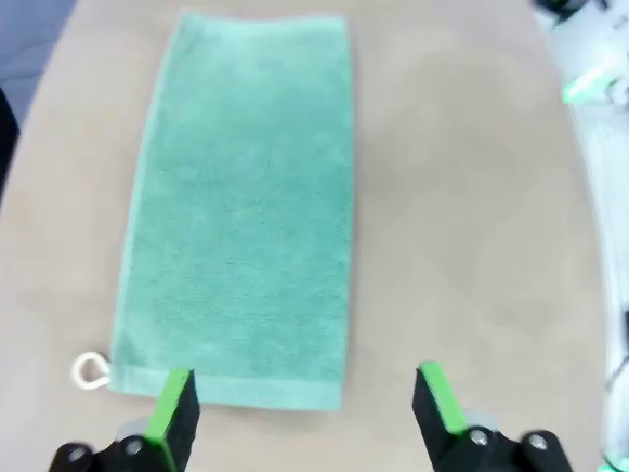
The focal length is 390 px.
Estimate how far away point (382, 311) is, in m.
0.294
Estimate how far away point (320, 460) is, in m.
0.265
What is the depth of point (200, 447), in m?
0.256
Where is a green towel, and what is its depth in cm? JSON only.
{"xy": [244, 207], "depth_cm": 29.6}
